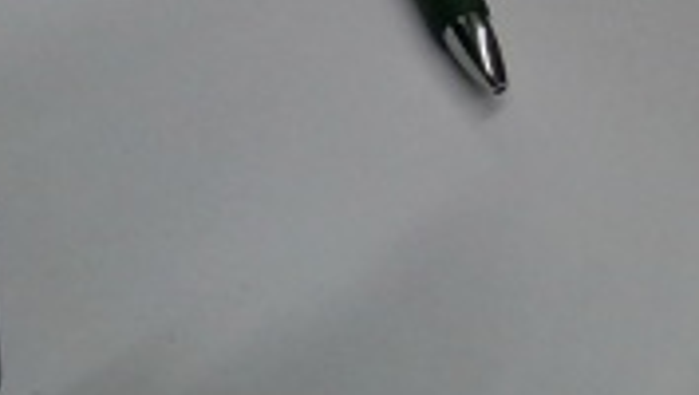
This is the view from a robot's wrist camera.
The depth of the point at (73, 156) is 14.7 centimetres.
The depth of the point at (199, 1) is 17.2 centimetres.
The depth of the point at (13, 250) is 13.5 centimetres.
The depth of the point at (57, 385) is 12.5 centimetres.
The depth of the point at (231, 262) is 14.2 centimetres.
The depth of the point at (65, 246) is 13.7 centimetres.
